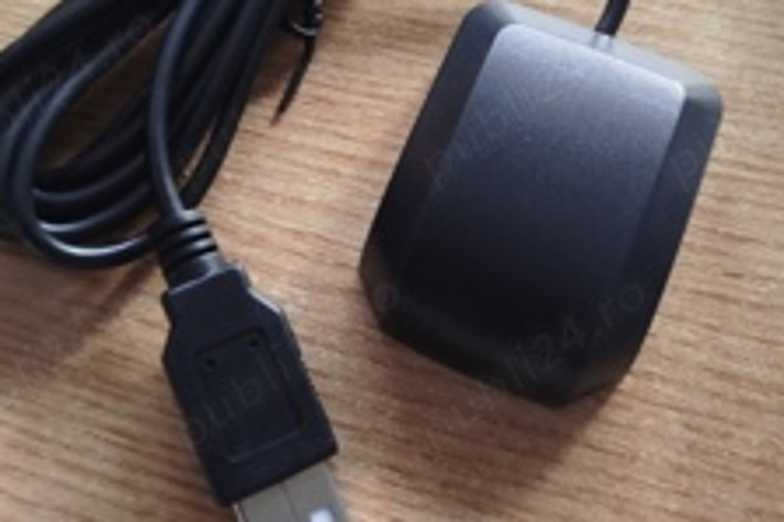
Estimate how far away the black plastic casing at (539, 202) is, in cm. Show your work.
Edges: (600, 34), (465, 374)
Physical size ≈ 4.7 cm
Size in pixels = √((600 - 465)² + (374 - 34)²) = 366 px
Focal length ≈ 970 px
Depth = focal length × physical size / size in pixels = 970 × 4.7 / 366 = 12.5 cm
